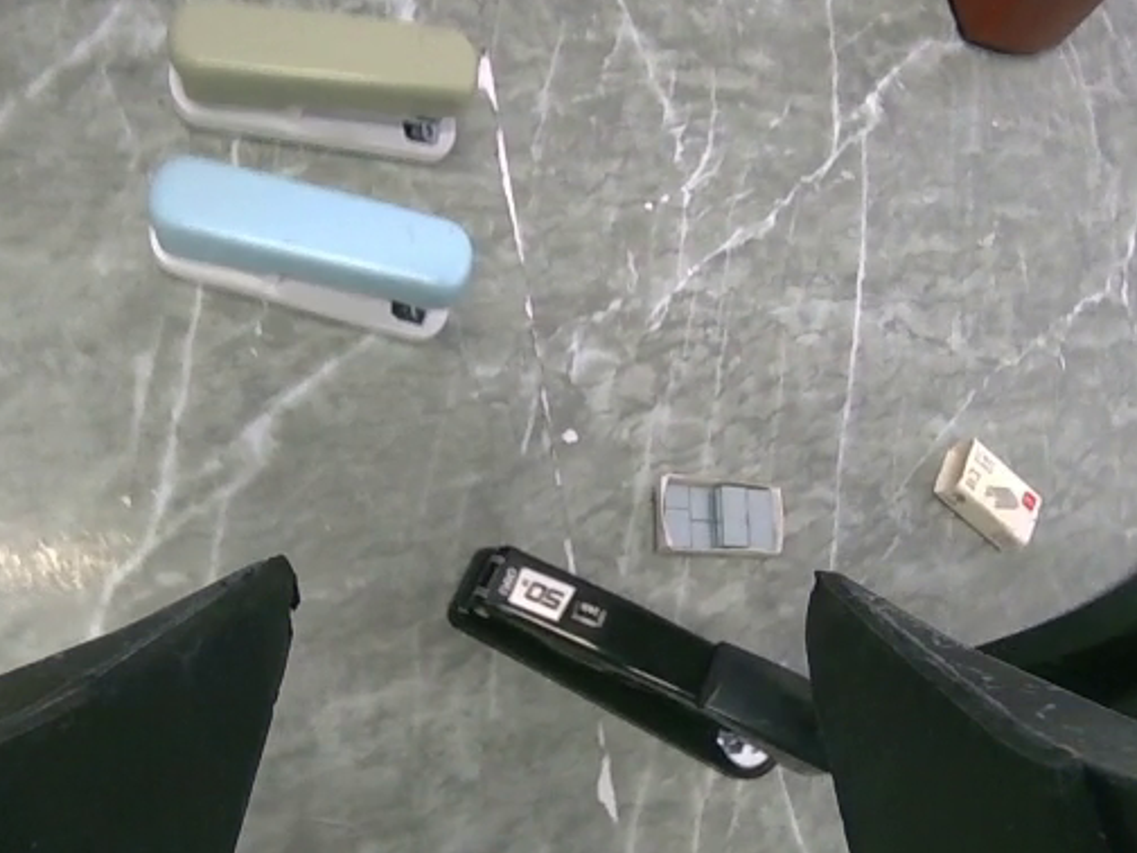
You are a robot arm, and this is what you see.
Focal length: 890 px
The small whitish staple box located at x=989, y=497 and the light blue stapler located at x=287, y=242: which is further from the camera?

That's the small whitish staple box.

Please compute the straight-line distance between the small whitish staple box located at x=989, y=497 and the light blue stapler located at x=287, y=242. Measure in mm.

roughly 347 mm

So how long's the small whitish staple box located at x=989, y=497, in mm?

I'd say 58 mm.

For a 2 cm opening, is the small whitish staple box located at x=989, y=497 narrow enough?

nope

